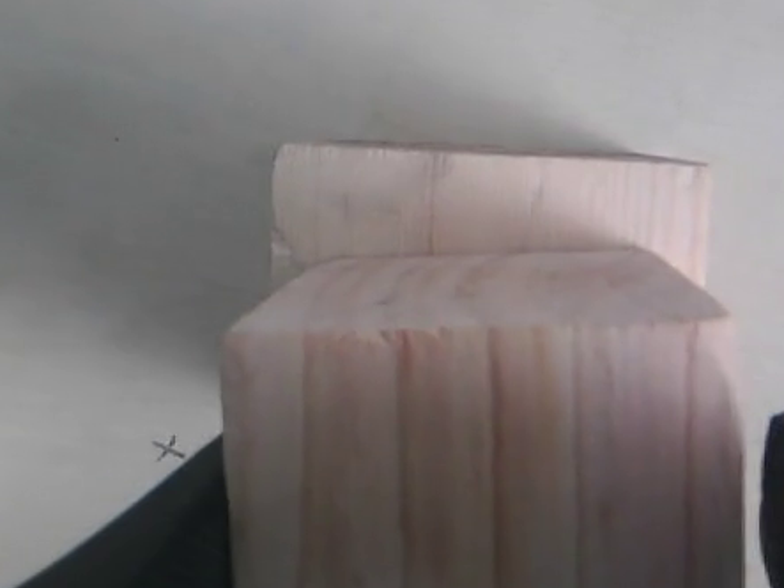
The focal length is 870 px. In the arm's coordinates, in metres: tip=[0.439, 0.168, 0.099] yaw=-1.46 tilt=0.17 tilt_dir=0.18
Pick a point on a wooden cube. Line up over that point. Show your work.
Wooden cube: at (484, 450)
Where the gripper would land: (515, 490)
Error right in the image: about -0.004 m
Error up in the image: about 0.016 m
Image right, in the arm's axes = (cos(yaw), sin(yaw)) = (cos(-1.46), sin(-1.46)) = (0.111, -0.994)
Image up, in the arm's axes = (-sin(yaw), cos(yaw)) = (0.994, 0.111)
Move = error right * image right + error up * image up = -0.004 * (0.111, -0.994) + 0.016 * (0.994, 0.111) = (0.015, 0.006) m
New position = tip + move = (0.439, 0.168) + (0.015, 0.006) = (0.454, 0.174) m
Distance to move = sqrt(0.015^2 + 0.006^2) = 0.016 m
Lined up to begin with (within 0.02 m)? 0.016 < 0.02, so yes
